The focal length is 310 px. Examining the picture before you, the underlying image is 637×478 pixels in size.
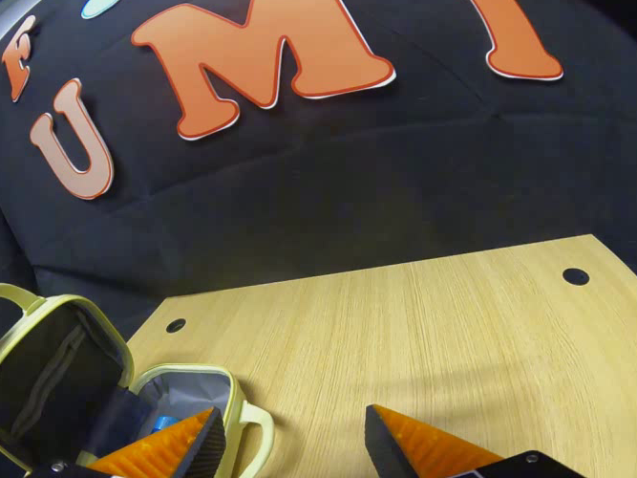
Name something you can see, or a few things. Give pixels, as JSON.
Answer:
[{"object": "lid", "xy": [41, 385]}]

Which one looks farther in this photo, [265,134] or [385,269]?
[385,269]

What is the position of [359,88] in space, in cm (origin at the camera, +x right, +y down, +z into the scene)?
(6.6, -25.9, 41.2)

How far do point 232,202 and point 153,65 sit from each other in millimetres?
343

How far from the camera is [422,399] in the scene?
1.061 feet

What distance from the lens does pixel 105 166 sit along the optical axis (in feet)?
1.724

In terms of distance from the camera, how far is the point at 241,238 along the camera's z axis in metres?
0.610

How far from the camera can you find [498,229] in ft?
1.725

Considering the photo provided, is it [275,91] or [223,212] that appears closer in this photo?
[275,91]

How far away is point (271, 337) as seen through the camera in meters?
0.515

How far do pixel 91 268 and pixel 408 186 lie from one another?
0.824 meters

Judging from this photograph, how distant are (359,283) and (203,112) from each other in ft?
1.506

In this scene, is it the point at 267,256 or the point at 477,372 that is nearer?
the point at 477,372

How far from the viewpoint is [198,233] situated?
0.611 metres

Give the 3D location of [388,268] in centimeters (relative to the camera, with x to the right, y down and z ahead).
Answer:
(14.4, 6.5, 62.2)

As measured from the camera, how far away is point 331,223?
569 mm

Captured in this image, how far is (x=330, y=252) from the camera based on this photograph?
610mm

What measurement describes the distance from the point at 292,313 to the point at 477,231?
1.314 ft
